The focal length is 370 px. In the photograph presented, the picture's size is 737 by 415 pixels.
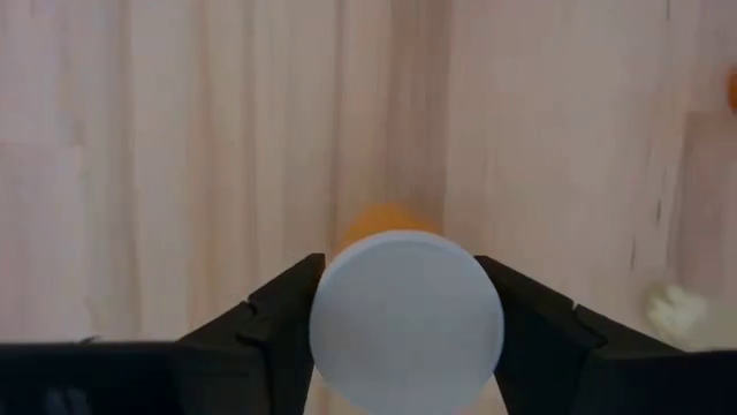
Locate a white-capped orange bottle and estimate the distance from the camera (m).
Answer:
(405, 323), 0.081 m

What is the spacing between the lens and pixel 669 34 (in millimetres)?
164

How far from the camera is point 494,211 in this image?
16.8 cm

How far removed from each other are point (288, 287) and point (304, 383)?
0.023 m

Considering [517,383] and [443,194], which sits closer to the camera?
[517,383]

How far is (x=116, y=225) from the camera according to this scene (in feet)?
0.546

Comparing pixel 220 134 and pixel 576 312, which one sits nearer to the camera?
pixel 576 312

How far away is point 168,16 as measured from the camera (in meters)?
0.160

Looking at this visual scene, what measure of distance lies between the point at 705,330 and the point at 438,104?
0.165 metres

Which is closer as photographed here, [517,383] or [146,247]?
[517,383]

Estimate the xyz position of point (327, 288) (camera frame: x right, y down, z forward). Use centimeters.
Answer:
(-0.9, 1.7, 8.0)

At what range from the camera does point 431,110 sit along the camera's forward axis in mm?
165

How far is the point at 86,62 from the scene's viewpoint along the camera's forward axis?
161mm

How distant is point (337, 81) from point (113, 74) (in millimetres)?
98

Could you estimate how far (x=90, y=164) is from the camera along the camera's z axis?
0.164 metres

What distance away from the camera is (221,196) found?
0.545 feet

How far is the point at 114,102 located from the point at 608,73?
0.219 metres

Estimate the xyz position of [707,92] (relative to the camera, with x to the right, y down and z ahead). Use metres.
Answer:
(0.151, -0.053, 0.166)
